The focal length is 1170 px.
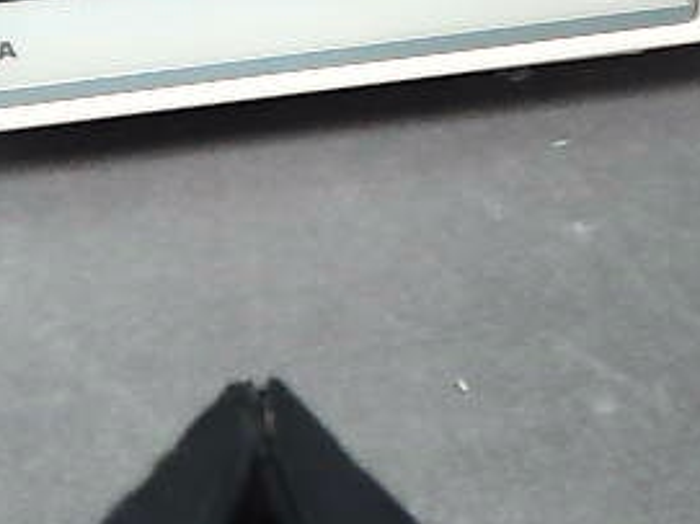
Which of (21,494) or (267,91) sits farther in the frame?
(267,91)

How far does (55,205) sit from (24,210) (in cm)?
1.0

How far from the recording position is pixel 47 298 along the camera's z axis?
34.6 centimetres

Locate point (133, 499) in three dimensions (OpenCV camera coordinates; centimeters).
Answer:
(-1.9, 2.0, 10.1)

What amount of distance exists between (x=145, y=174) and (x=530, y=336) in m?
0.148

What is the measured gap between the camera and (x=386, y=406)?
30.9cm

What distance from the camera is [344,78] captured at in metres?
0.396

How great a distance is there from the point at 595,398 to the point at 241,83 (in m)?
0.156

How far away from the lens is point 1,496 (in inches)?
11.18

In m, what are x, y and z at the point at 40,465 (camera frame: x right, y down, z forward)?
(-0.077, 0.051, 0.292)

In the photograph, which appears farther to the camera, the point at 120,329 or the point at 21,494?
the point at 120,329

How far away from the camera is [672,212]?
0.379 meters

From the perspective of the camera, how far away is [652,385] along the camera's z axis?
0.316 meters

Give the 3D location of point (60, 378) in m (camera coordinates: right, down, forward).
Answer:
(-0.079, 0.032, 0.317)

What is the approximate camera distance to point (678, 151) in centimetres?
41.0

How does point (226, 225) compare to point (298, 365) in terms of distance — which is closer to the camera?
point (298, 365)

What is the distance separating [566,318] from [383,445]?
72 mm

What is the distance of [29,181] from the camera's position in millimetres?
398

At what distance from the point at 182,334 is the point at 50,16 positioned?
0.365 feet

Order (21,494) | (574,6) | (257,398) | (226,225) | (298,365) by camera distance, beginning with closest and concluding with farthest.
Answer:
1. (257,398)
2. (21,494)
3. (298,365)
4. (226,225)
5. (574,6)

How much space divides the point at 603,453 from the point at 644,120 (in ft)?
0.549

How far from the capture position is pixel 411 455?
295 mm

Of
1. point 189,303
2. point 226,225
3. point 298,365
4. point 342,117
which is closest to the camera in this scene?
point 298,365
